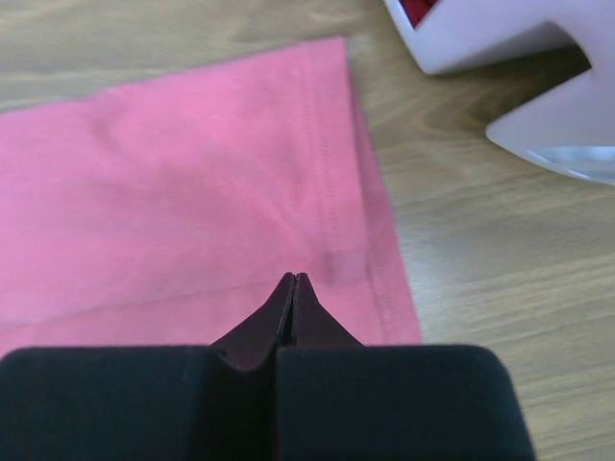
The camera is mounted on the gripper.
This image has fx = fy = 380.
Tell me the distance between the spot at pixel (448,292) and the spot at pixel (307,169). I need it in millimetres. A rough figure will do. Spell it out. Ninety-nine millimetres.
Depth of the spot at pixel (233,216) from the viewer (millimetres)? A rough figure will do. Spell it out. One hundred eighty-six millimetres.
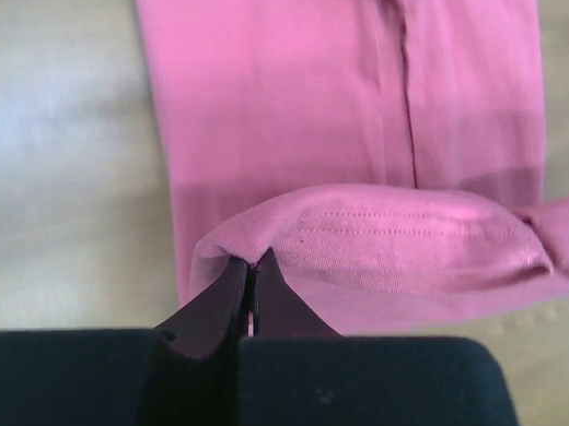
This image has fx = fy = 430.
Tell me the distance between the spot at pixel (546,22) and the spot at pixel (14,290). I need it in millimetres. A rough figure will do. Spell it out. Three hundred sixty-four millimetres.
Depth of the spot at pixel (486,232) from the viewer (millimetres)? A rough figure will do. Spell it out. One hundred eighty-five millimetres.
